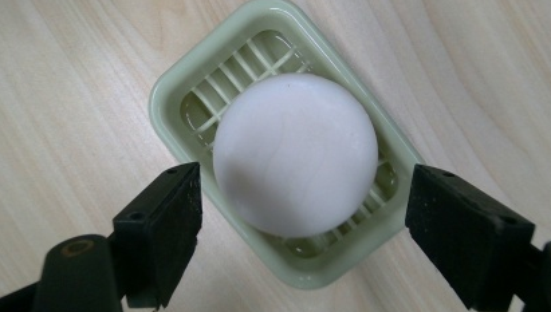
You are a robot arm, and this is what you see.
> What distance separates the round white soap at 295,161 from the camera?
4.3 in.
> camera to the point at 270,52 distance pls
5.4 in.
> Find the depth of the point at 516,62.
6.0 in.
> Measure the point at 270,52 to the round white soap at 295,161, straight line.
2.3 in.
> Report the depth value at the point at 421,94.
6.1 in.
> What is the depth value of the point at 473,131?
6.1 in.
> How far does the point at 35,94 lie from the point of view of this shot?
6.6 in.
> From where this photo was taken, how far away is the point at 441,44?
6.0 in.
